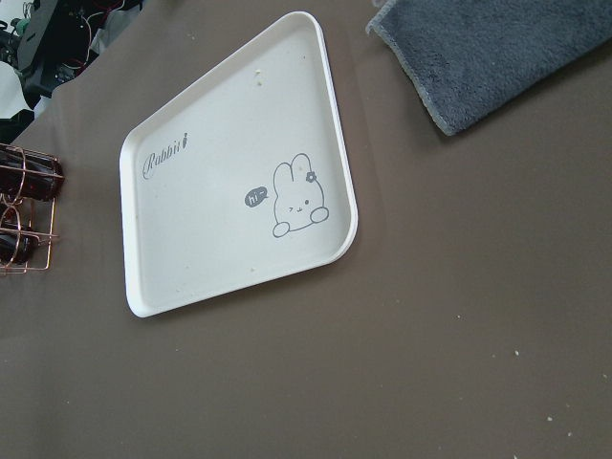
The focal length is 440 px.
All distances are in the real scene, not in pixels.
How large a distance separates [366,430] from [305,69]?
287mm

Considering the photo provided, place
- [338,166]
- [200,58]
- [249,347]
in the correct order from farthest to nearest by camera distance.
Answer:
[200,58]
[249,347]
[338,166]

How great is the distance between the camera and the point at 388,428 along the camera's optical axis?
0.971 ft

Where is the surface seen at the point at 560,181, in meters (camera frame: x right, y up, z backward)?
(0.142, 0.026, -0.248)

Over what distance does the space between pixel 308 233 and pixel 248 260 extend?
7.1cm

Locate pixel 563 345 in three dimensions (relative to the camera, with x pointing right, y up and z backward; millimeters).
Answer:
(139, -64, -238)

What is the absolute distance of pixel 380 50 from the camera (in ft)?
1.092

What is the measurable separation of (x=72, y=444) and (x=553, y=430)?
0.567m

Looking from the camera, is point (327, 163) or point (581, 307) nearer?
point (581, 307)

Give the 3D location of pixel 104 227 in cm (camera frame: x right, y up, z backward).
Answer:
(-26.1, 0.1, -56.9)

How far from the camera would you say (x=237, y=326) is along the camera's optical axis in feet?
1.302

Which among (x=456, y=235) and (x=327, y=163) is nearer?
(x=456, y=235)

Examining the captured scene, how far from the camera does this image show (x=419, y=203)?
0.300 meters

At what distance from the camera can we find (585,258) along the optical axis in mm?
236

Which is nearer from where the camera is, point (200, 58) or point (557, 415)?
point (557, 415)

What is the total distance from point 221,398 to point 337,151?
0.243 metres

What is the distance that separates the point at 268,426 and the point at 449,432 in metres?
0.155

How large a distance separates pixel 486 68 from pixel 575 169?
0.081 metres

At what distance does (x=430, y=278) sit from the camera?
0.289m

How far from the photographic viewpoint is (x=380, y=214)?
12.50 inches

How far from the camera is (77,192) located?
627 millimetres

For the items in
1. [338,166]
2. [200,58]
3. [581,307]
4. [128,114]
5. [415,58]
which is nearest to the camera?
[581,307]

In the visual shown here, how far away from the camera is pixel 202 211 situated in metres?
0.443
